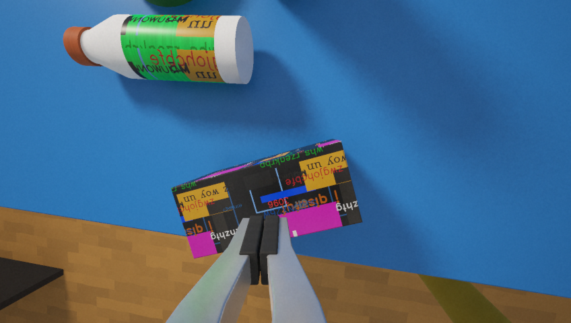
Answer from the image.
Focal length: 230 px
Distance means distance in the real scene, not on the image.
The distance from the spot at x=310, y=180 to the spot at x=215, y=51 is 11.1 cm.
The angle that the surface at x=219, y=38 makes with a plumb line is 89°.
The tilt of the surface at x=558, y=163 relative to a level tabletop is 0°.
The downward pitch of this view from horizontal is 80°.
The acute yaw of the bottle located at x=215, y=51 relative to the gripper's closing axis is 5°.
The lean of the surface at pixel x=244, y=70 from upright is 0°.
